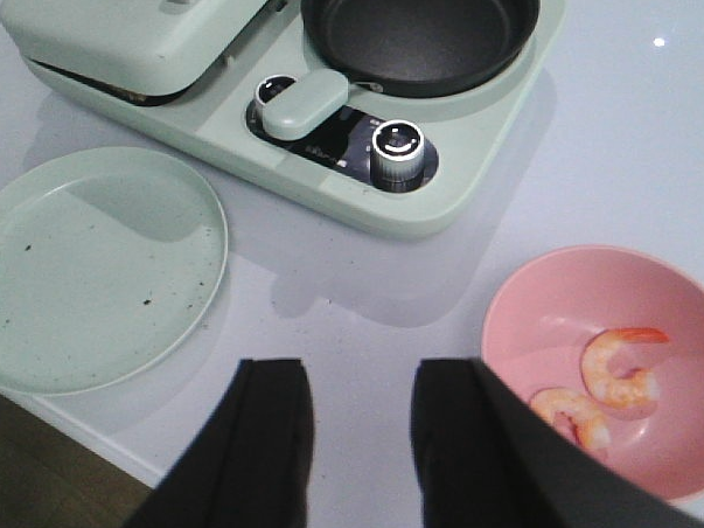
Please tell me the depth of point (318, 175) as seen from the camera. Measure in inches. Number only.
14.0
Who's closer to the camera, point (688, 258) or point (629, 279)?
point (629, 279)
So which is further, point (639, 64) or point (492, 296)?
point (639, 64)
Compute the depth of point (192, 279) in camera coordinates. Measure in inches. Number only.
15.2
For this image, determine the depth of point (252, 278). Measure in inches. Number only.
15.4
need distance point (192, 279) to point (492, 296)
Measure in inches. Number only.
7.9
Estimate, in the real 3D scene, the distance from point (688, 258) to point (318, 175). Measure in inches. Number only.
10.0
